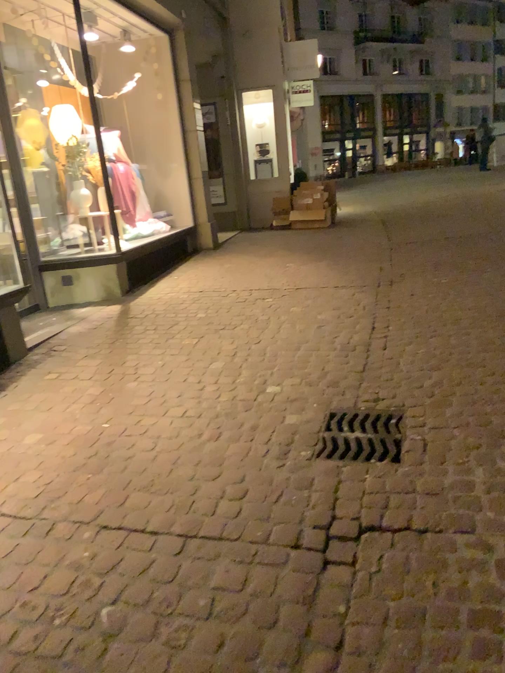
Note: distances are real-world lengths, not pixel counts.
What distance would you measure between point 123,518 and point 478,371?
199 cm

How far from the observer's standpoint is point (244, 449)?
256cm

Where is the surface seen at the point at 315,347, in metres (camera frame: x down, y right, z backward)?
(0.12, 0.43, -3.68)

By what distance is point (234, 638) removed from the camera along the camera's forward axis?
5.18ft

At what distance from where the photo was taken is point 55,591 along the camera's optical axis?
5.99 feet

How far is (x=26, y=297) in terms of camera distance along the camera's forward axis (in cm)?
404

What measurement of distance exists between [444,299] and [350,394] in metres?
1.71

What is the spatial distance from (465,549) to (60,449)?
6.12 feet

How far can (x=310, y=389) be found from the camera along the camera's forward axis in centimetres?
310

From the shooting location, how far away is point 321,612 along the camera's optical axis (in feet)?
5.41

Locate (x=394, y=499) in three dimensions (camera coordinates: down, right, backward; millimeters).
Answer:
(638, 536, -2082)

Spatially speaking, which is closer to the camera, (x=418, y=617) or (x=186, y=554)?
(x=418, y=617)

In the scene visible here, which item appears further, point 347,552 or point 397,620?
point 347,552

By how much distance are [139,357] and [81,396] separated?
61 cm

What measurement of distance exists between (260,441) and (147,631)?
1096 millimetres

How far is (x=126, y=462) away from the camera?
2.53 m

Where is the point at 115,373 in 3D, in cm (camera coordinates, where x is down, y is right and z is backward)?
(28, -87, -356)

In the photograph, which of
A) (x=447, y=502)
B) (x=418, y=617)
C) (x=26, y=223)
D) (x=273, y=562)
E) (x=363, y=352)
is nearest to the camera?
(x=418, y=617)

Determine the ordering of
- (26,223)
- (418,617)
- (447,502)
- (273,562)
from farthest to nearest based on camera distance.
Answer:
1. (26,223)
2. (447,502)
3. (273,562)
4. (418,617)

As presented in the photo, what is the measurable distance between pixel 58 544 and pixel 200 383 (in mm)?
1383

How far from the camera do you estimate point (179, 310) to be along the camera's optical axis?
4762mm

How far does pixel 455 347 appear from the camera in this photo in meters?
3.38

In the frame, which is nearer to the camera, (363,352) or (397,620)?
(397,620)
